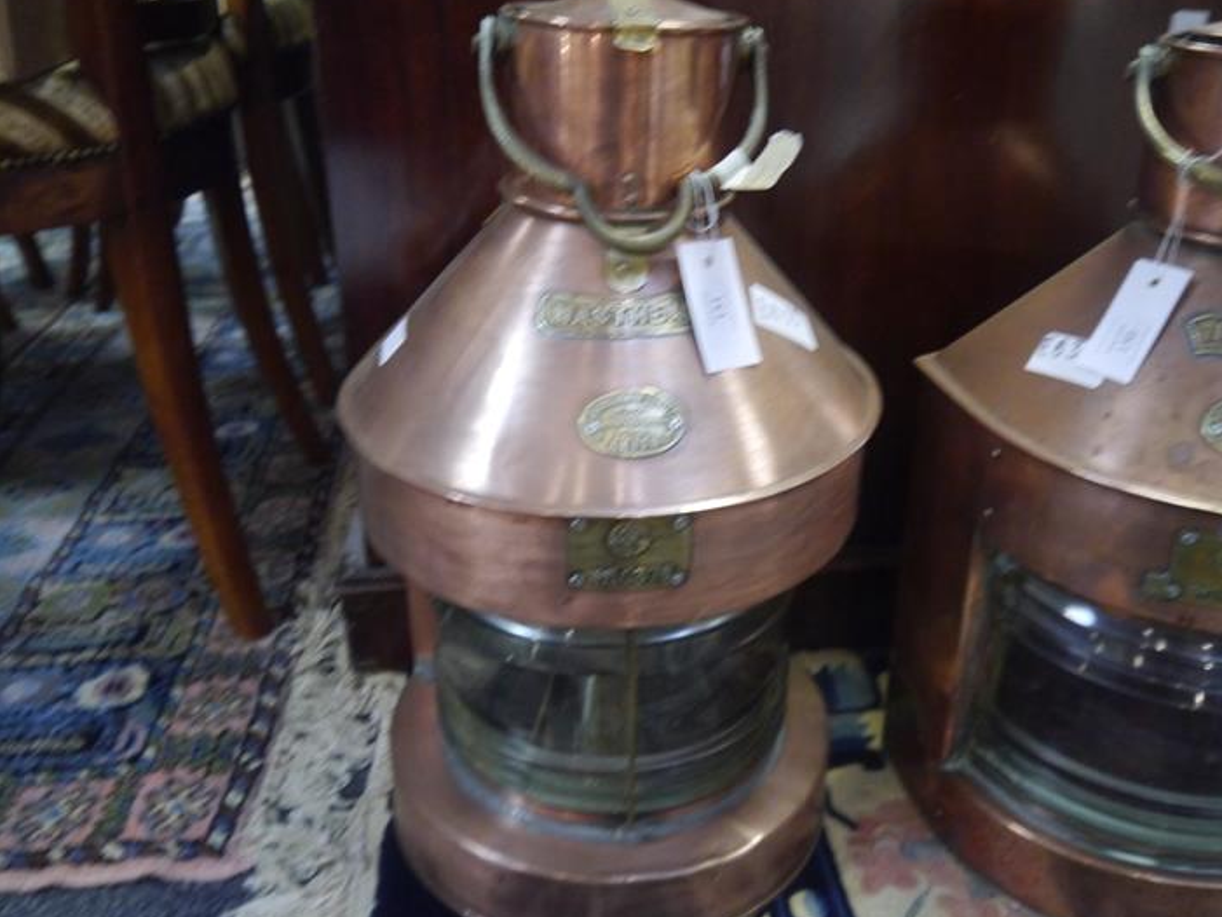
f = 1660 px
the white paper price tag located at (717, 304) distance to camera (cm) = 90.4
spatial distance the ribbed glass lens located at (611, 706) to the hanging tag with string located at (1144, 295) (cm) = 39.4
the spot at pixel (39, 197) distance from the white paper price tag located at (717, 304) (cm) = 46.3
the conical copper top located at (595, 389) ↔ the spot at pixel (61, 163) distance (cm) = 42.3
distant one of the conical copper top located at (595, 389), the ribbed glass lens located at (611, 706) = ribbed glass lens
